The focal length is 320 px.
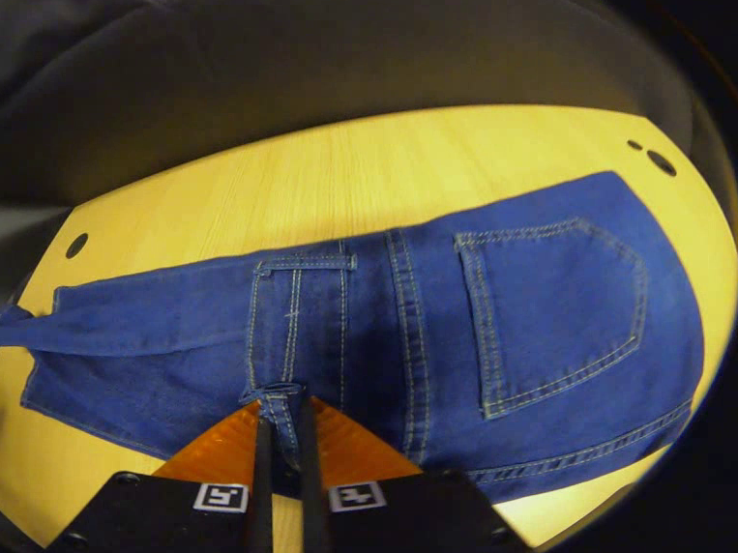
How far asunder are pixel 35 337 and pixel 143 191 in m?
0.277

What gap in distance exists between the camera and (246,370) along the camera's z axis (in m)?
0.162

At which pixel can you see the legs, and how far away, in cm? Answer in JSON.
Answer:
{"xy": [120, 348], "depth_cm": 17.5}

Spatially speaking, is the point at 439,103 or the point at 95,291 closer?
the point at 95,291

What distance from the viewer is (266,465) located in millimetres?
81

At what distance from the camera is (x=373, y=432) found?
13.7 centimetres

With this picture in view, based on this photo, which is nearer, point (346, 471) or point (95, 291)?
point (346, 471)

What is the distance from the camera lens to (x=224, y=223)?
0.273m

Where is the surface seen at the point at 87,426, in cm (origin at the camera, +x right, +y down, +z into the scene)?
(-21.4, 15.0, 14.4)

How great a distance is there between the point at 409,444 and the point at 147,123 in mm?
424

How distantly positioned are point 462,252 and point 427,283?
0.112 feet

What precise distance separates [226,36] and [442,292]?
0.321 metres

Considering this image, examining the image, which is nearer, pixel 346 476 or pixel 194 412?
pixel 346 476

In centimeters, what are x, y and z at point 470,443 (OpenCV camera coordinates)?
(5.9, 9.3, 13.1)

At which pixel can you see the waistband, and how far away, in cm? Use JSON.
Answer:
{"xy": [298, 317], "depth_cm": 17.5}

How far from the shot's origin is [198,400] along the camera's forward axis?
0.511ft

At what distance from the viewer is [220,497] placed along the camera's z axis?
5.3 cm

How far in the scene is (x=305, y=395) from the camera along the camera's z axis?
0.477ft

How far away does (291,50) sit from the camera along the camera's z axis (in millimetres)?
226
